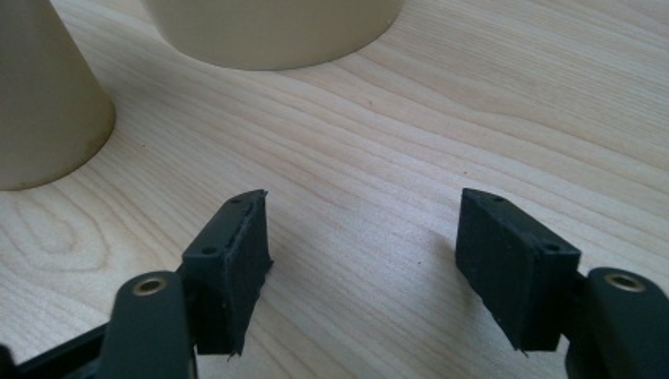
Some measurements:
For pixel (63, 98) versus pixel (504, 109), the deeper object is pixel (504, 109).
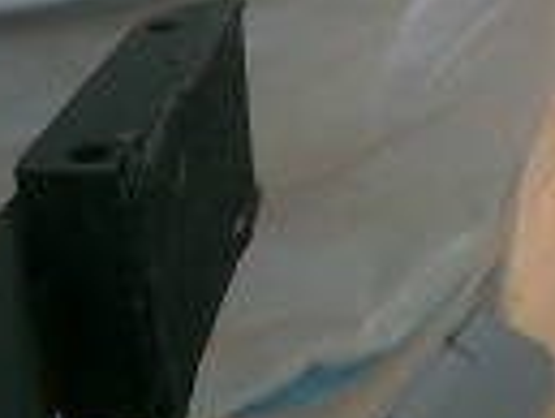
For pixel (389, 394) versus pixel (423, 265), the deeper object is pixel (389, 394).
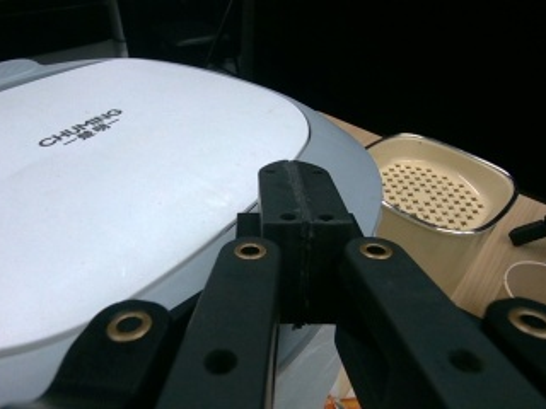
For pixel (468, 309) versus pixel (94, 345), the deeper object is pixel (468, 309).
